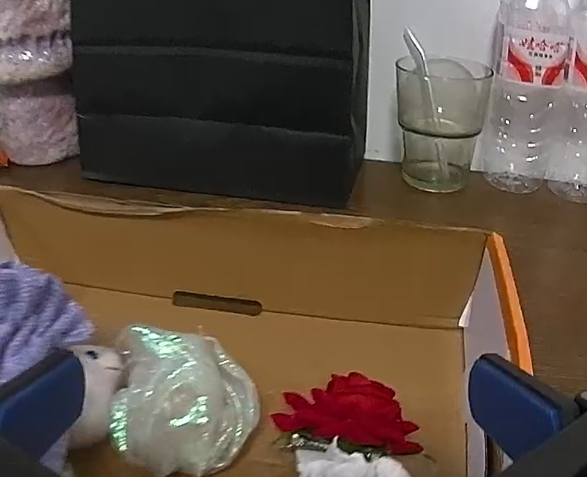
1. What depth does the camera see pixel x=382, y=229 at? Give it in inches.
12.9 in.
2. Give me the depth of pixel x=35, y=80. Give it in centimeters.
53.0 cm.
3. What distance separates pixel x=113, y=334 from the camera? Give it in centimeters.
35.1 cm.
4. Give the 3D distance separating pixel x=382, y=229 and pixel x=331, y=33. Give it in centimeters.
17.7 cm.
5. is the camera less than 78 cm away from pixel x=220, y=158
Yes.
